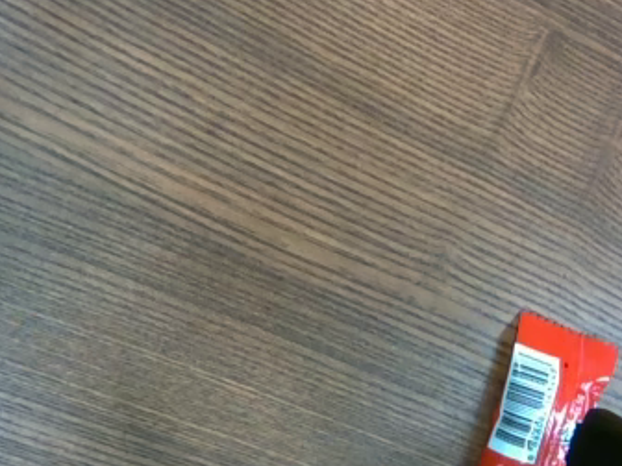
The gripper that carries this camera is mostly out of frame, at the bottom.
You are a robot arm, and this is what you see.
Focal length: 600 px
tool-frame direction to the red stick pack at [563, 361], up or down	down
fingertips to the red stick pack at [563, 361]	12.3 cm
